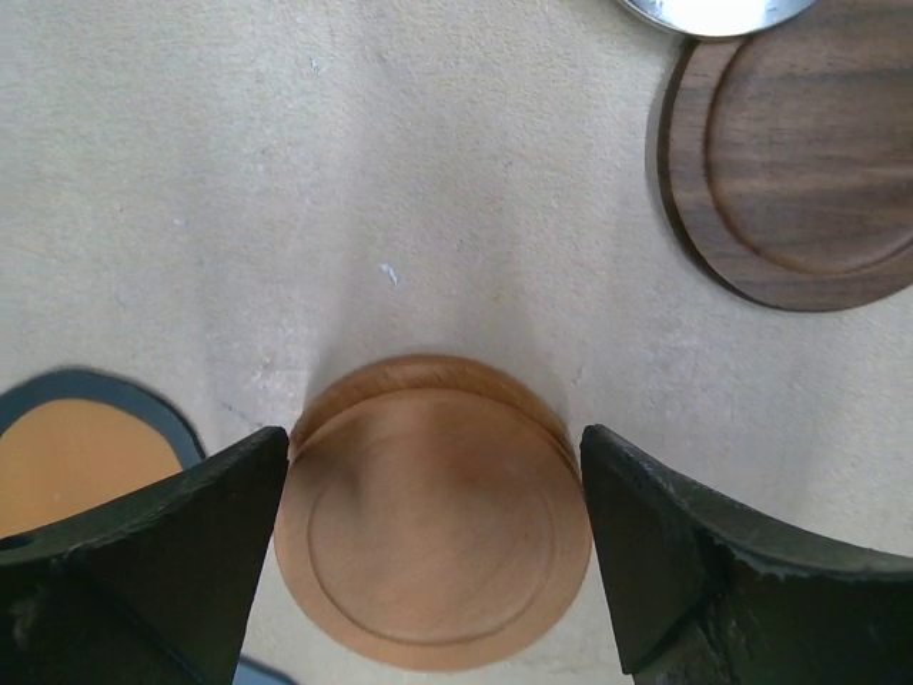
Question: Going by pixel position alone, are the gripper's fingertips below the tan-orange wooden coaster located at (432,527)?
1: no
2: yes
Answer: 1

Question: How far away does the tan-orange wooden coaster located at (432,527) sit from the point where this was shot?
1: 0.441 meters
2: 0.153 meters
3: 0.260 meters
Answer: 2

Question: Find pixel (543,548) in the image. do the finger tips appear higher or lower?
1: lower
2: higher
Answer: 2

